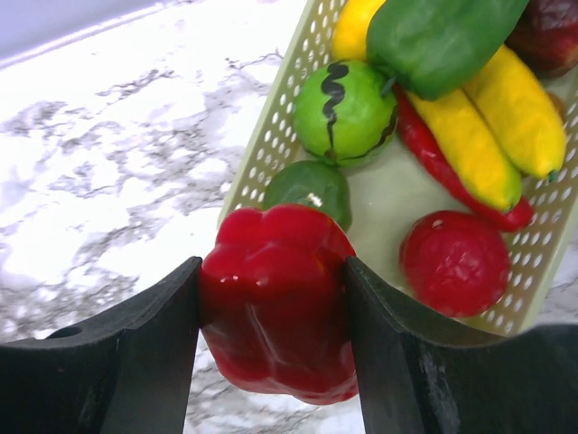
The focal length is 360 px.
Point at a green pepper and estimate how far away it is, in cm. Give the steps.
Location: (430, 44)
Edges: (368, 50), (497, 50)
Size in the image = 497 − 368 = 129 px
Physical size ≈ 7.3 cm
Depth = focal length × physical size / size in the image = 360 × 7.3 / 129 = 20.4 cm
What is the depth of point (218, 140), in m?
0.357
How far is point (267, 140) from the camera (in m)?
0.266
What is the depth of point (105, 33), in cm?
40.5
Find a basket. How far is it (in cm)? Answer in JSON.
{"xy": [394, 192], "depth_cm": 30.6}
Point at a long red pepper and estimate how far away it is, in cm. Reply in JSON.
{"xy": [414, 131], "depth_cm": 28.0}
